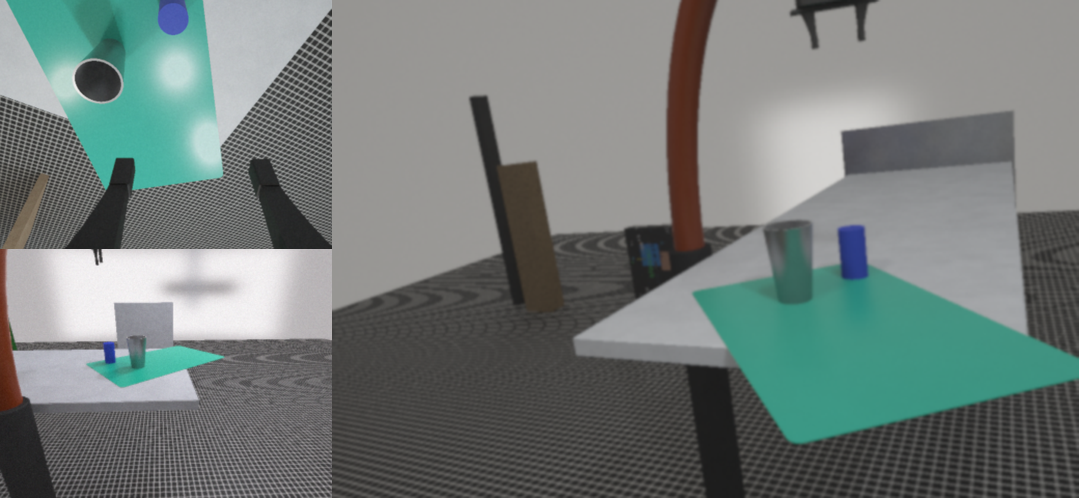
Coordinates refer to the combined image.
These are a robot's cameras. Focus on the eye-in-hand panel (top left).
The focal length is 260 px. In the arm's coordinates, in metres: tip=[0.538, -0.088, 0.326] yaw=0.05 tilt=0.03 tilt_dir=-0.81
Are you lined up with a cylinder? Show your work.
Cylinder: at (172, 13)
Going straight down, the gripper lands at: (177, 17)
Error right in the picture: about -0.006 m
Error up in the picture: about 0.005 m
Picture right, in the arm's axes = (cos(yaw), sin(yaw)) = (cos(0.05), sin(0.05)) = (0.999, 0.050)
Picture up, in the arm's axes = (-sin(yaw), cos(yaw)) = (-0.050, 0.999)
Move = error right * picture right + error up * picture up = -0.006 * (0.999, 0.050) + 0.005 * (-0.050, 0.999) = (-0.006, 0.005) m
Goal = tip + move = (0.538, -0.088) + (-0.006, 0.005) = (0.532, -0.083) m
Distance to move = sqrt((-0.006)^2 + 0.005^2) = 0.008 m
Lined up (within 0.02 m)? 0.008 < 0.02, so yes
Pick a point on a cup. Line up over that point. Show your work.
Cup: at (101, 75)
Going straight down, the gripper lands at: (177, 17)
Error right in the picture: about -0.122 m
Error up in the picture: about -0.101 m
Picture right, in the arm's axes = (cos(yaw), sin(yaw)) = (cos(0.05), sin(0.05)) = (0.999, 0.050)
Picture up, in the arm's axes = (-sin(yaw), cos(yaw)) = (-0.050, 0.999)
Move = error right * picture right + error up * picture up = -0.122 * (0.999, 0.050) + (-0.101) * (-0.050, 0.999) = (-0.117, -0.107) m
Goal = tip + move = (0.538, -0.088) + (-0.117, -0.107) = (0.421, -0.195) m
Distance to move = sqrt((-0.117)^2 + (-0.107)^2) = 0.159 m
Lined up before moving (within 0.02 m)? 0.159 >= 0.02, so no
